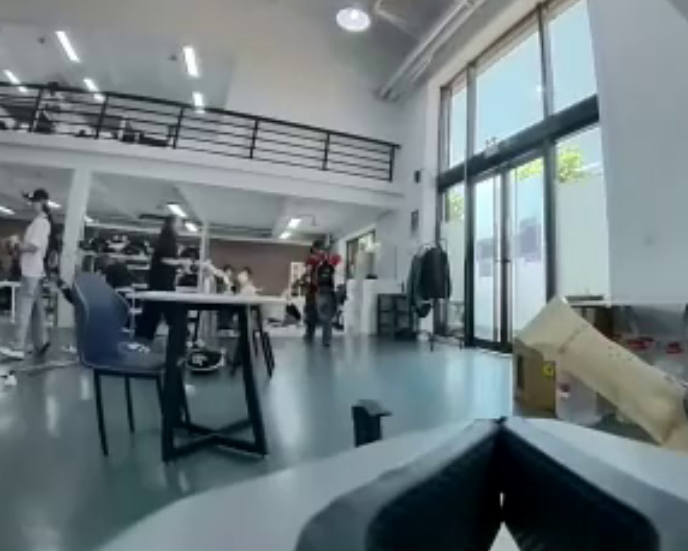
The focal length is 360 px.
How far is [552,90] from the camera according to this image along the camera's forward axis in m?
3.201

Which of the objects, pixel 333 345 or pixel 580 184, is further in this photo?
pixel 333 345

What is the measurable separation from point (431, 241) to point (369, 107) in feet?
9.895

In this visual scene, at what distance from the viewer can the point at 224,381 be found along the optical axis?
3139 mm

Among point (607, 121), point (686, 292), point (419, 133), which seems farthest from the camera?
point (419, 133)

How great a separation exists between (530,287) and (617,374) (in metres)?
3.881

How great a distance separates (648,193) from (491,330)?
2687 millimetres

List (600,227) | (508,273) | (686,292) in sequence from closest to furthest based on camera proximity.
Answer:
(686,292) → (600,227) → (508,273)

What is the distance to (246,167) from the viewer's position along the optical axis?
233.04 inches

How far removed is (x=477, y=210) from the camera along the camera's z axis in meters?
4.622

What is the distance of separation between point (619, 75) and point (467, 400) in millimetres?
2939

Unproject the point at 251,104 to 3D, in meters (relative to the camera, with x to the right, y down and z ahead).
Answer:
(-1.730, -2.853, 6.172)

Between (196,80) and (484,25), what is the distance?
20.319 ft

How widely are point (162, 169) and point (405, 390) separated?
4.971 m

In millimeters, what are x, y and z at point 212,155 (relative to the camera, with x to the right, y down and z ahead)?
(-2119, -1804, 5779)

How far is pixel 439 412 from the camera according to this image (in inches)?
91.03

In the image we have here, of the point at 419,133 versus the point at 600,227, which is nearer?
the point at 600,227

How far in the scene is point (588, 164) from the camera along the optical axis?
2802 millimetres

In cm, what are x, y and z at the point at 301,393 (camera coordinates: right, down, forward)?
(-34.4, 89.3, 288.4)

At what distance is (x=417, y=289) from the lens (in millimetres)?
4949

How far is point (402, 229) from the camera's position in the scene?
6.217 m

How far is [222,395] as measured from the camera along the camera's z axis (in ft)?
8.986

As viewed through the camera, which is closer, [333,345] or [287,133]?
[333,345]
